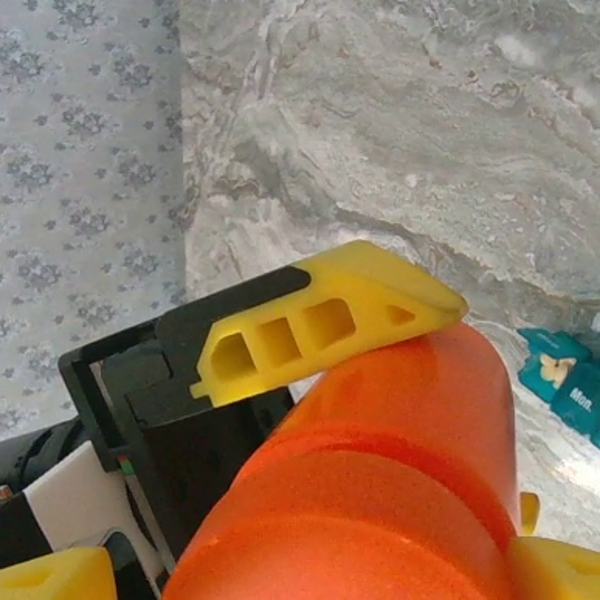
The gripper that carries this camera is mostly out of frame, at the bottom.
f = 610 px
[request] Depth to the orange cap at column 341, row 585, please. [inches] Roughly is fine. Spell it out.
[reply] Three inches
